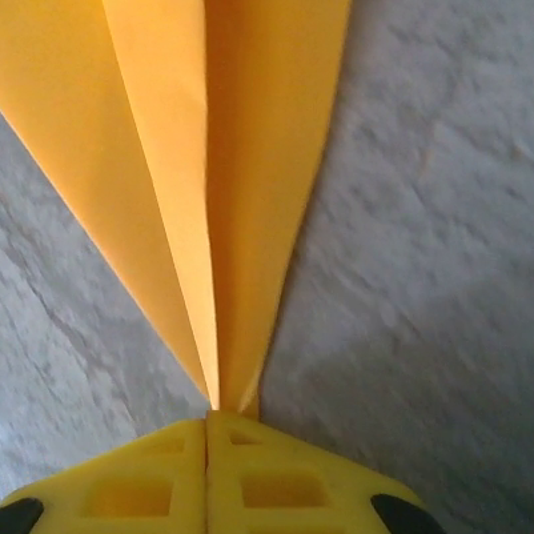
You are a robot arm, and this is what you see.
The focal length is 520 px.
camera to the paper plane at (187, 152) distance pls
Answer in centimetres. Approximately 9.0 cm.
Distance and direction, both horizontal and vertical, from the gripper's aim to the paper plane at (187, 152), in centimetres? Left: 0.3 cm; up: 4.8 cm.
